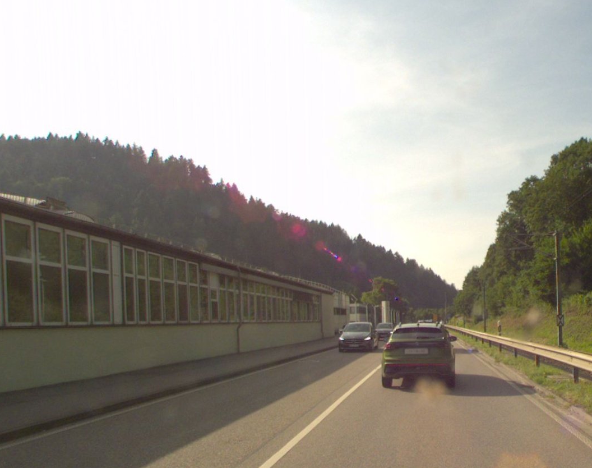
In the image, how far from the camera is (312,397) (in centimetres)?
1097

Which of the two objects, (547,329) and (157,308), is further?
(547,329)

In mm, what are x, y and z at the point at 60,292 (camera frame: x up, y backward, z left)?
(-1550, -14982, 5540)

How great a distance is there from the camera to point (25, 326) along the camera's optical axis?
45.0ft

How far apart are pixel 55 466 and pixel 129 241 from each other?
12.6 metres

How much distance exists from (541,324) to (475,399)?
159 feet

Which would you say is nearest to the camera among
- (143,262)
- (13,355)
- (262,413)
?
(262,413)

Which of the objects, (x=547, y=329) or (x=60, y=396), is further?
(x=547, y=329)

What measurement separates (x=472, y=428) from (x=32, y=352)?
1077 centimetres

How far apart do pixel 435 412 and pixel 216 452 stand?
12.2 ft

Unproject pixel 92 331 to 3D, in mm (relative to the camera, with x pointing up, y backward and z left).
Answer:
(-2707, -16164, 5270)

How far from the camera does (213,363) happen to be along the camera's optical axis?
20.4m

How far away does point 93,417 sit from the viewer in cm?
984

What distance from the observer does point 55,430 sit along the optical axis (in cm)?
878

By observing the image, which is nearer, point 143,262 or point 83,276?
point 83,276

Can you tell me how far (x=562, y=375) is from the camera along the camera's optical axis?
11.4m

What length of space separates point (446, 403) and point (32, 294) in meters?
11.4

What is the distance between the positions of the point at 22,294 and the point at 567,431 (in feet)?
46.0

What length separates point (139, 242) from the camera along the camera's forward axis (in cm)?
1896

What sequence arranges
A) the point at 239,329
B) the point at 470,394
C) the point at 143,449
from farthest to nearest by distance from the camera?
the point at 239,329, the point at 470,394, the point at 143,449

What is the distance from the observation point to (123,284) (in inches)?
698

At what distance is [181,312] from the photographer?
21.3 m

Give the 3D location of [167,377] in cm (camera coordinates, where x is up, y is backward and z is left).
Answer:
(-385, -1526, 326)
